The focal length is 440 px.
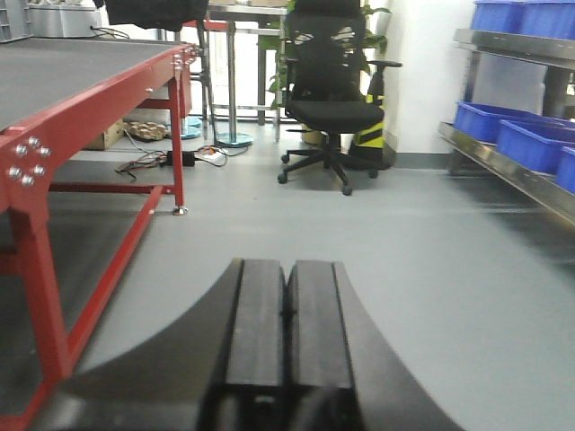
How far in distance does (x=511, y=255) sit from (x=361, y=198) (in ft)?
2.635

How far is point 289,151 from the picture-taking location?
9.961 feet

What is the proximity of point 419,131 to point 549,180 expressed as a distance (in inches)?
44.20

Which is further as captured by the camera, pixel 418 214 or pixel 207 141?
pixel 207 141

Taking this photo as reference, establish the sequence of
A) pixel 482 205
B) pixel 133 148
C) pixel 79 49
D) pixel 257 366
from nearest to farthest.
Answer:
pixel 257 366 < pixel 79 49 < pixel 482 205 < pixel 133 148

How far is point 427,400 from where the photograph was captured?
78mm

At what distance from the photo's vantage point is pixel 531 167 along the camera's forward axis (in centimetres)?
201.8

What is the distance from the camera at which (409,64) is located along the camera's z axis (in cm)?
278.3

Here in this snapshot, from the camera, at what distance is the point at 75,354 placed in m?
1.154

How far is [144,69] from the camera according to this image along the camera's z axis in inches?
54.04

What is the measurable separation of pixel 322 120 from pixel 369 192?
20.16 inches

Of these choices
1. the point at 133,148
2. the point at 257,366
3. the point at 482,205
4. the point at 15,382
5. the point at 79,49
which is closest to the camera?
the point at 257,366

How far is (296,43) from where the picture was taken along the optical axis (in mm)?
2778

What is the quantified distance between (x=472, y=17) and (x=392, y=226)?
4.453ft

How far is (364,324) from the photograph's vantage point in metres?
0.096

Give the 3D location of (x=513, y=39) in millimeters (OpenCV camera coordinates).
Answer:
(1101, -728, 2093)

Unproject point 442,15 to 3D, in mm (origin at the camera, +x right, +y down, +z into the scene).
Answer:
(982, -1071, 2675)

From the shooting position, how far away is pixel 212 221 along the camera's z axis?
7.100 ft

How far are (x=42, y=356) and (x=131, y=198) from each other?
153.7cm

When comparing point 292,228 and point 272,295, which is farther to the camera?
point 292,228

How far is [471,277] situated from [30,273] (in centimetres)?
154.9

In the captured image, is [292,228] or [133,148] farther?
[133,148]

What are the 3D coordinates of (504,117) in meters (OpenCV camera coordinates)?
(1.198, -0.409, 2.366)
